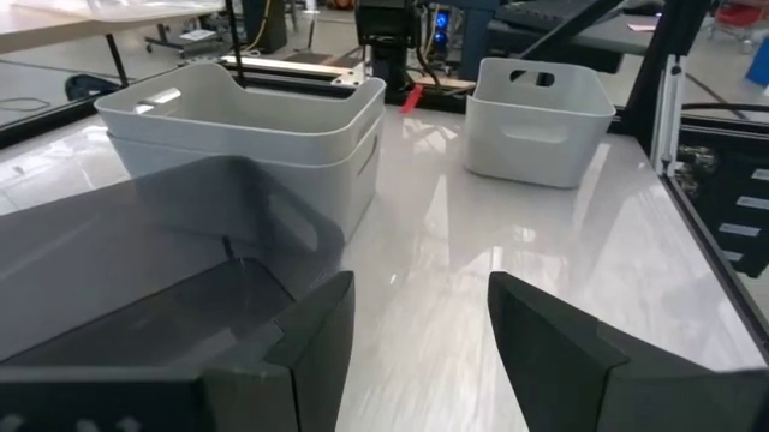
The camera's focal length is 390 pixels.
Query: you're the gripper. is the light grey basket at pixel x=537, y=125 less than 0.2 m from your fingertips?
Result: Nope.
